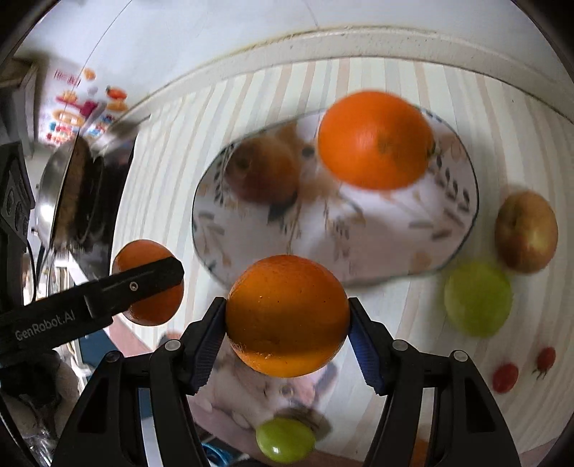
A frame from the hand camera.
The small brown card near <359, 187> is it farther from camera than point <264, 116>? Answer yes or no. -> can't see any small brown card
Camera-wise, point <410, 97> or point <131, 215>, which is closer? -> point <410, 97>
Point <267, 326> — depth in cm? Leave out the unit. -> 8.8
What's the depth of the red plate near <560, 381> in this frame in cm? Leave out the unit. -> can't see any red plate
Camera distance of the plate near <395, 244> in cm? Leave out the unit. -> 16.2
